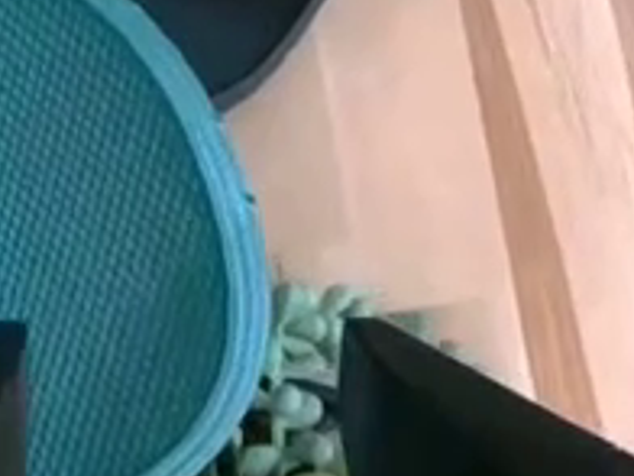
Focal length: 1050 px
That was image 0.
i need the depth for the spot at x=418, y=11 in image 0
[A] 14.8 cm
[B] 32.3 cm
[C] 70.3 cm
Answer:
[B] 32.3 cm
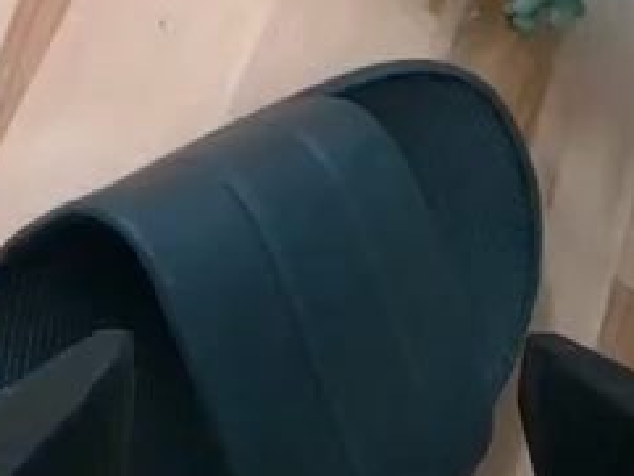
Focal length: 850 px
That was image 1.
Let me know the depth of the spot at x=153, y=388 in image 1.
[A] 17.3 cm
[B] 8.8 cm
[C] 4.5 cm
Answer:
[A] 17.3 cm
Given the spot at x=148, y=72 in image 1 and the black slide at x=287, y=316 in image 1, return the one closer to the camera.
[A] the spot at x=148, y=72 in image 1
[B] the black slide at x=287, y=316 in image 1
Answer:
[B] the black slide at x=287, y=316 in image 1
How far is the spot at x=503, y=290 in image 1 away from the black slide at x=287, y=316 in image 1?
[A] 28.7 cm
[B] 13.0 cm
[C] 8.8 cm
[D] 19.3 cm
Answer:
[C] 8.8 cm
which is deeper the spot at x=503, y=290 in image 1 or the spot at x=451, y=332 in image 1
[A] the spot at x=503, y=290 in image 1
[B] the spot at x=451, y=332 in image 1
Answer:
[A] the spot at x=503, y=290 in image 1
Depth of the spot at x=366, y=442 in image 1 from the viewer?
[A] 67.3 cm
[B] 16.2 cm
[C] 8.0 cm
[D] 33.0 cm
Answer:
[B] 16.2 cm
